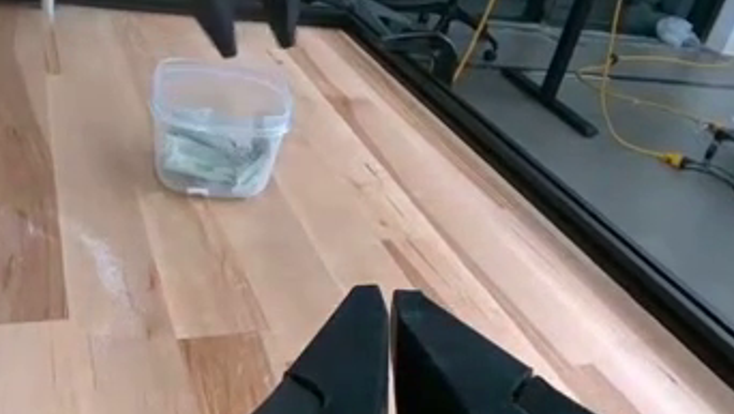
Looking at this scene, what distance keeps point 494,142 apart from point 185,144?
0.267m

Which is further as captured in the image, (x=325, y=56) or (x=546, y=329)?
(x=325, y=56)

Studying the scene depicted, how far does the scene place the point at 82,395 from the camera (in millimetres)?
266

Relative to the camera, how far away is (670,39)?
4547 millimetres

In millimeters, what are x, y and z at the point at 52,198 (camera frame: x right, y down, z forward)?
(-173, -5, 373)

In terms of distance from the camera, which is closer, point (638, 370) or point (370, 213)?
point (638, 370)

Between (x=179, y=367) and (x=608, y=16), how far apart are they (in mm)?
4012

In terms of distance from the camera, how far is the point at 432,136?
57.4 cm

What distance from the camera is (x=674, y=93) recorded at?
4.029 meters

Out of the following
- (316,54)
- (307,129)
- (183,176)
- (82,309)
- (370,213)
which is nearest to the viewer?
(82,309)

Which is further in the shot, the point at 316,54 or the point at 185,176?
the point at 316,54

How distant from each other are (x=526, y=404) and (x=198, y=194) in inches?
14.27

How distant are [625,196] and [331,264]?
256.0 cm

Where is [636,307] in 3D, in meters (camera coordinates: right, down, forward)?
(0.158, 0.059, 0.420)

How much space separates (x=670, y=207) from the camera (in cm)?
275.2

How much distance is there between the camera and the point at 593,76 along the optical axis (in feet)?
12.939

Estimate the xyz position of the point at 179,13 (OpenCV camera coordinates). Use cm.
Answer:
(-19.0, -19.5, 69.1)

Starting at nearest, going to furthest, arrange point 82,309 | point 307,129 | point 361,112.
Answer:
point 82,309
point 307,129
point 361,112

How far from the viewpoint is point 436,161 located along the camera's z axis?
531 mm

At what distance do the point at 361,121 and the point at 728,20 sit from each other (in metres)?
4.565

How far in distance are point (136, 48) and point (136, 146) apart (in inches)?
7.11

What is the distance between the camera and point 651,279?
0.430m

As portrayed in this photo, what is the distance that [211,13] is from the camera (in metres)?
0.360
